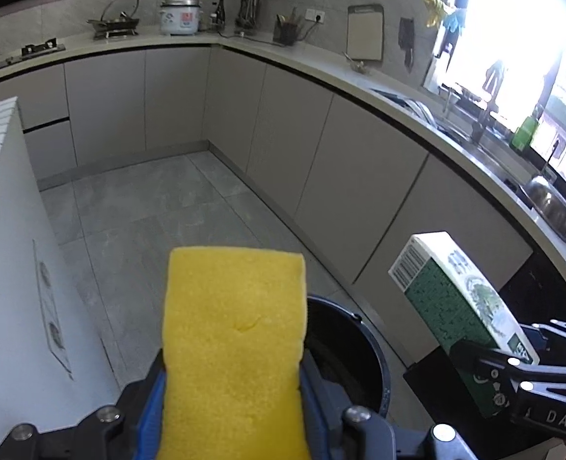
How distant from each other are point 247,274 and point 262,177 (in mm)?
1515

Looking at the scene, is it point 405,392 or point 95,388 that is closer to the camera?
point 95,388

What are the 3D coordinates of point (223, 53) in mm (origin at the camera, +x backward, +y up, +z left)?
(-1463, 1014, 281)

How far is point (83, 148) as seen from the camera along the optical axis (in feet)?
4.578

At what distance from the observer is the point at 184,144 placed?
6.085 ft

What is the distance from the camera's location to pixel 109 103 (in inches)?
52.70

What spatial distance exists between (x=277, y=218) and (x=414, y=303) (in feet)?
4.754

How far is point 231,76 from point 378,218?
1.083 metres

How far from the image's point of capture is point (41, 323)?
23.2 centimetres

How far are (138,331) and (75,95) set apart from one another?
1.248 meters

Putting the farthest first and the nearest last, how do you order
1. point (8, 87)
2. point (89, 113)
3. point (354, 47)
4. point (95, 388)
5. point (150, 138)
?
point (150, 138) > point (354, 47) > point (89, 113) > point (8, 87) > point (95, 388)

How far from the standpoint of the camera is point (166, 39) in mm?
1307

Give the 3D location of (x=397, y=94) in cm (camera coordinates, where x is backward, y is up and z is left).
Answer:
(-119.8, 62.5, -53.5)

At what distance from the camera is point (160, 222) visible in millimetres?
1381

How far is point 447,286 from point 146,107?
5.802 ft

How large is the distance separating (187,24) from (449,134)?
145.6cm

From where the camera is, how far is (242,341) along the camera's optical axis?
3.86 inches

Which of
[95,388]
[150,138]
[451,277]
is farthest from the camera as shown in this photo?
[150,138]

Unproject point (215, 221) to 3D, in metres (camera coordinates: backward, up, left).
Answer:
(-1.481, 0.045, 0.336)

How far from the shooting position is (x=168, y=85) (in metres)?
1.499

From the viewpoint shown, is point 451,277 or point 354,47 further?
point 354,47

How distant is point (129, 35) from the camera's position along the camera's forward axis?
1353 millimetres

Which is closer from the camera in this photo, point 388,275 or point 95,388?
point 95,388
